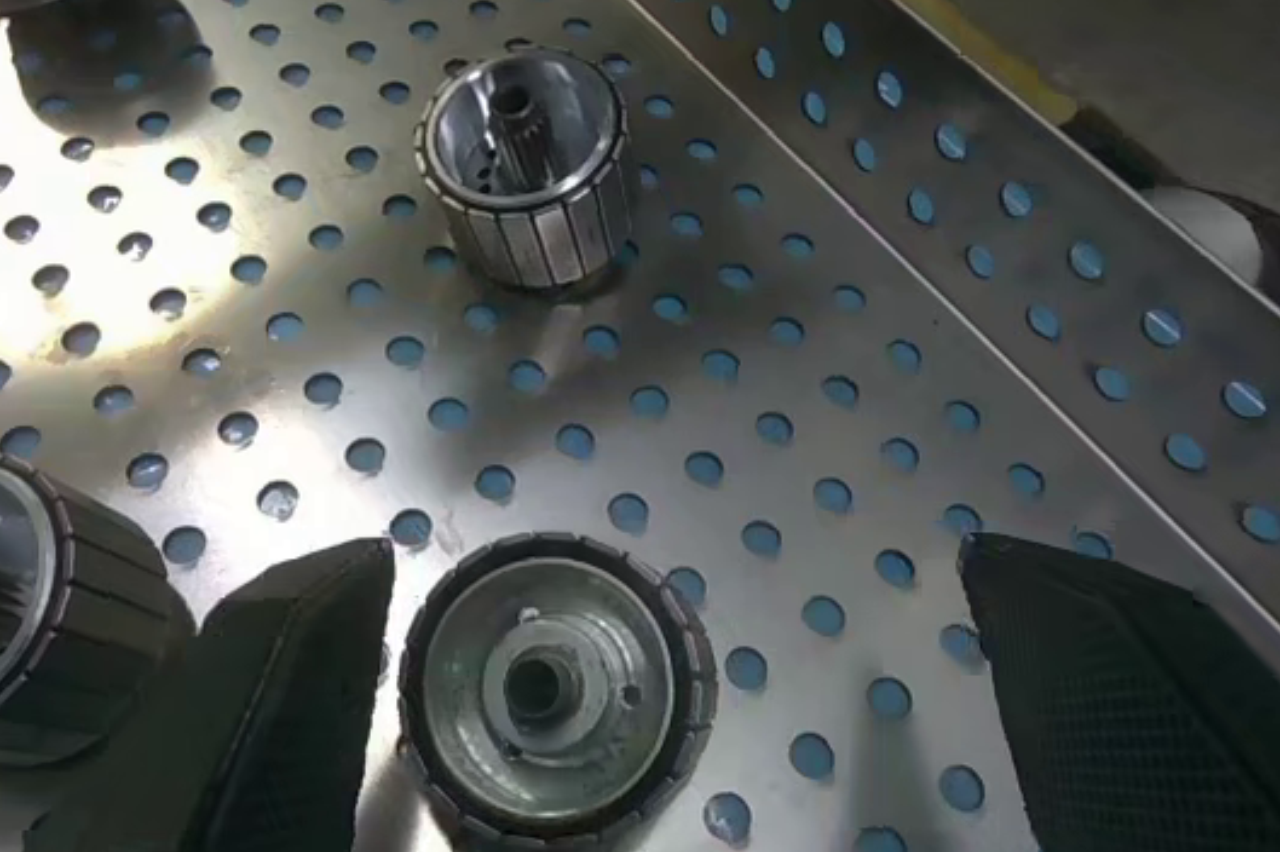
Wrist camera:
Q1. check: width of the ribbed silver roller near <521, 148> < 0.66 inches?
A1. no

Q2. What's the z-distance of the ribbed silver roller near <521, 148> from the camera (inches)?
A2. 5.9

